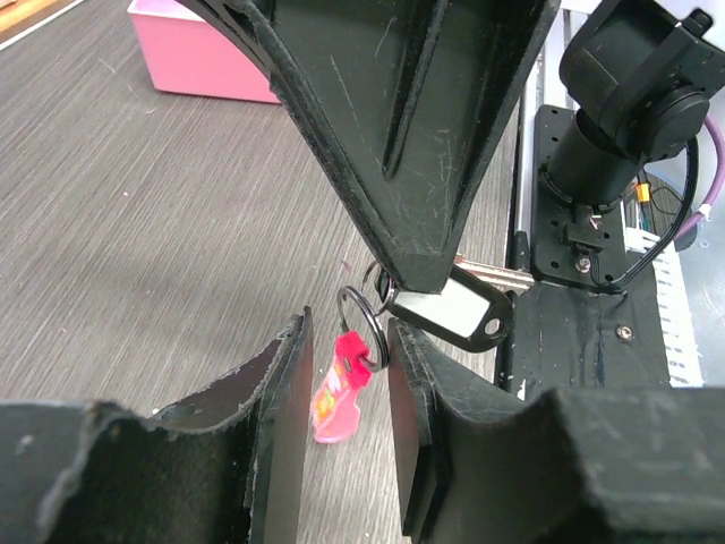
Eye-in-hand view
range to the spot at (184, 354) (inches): 10.7
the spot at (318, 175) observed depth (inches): 14.2
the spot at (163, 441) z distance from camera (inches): 1.4
